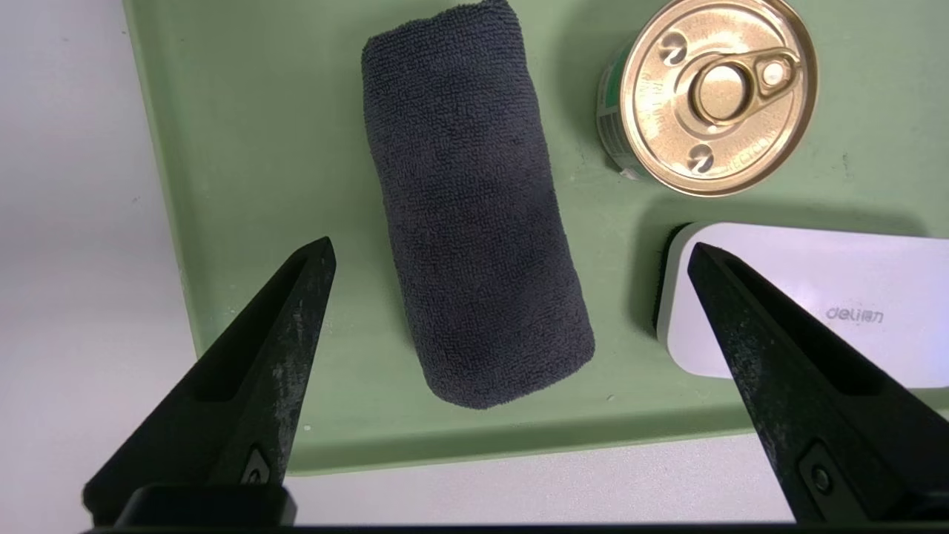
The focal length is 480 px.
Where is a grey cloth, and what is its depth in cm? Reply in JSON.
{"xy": [495, 310], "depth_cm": 15.3}
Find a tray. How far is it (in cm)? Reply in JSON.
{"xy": [248, 64], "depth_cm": 17.8}
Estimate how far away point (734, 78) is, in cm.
15.4
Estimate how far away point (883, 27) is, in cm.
18.8
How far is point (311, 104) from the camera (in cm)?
18.2
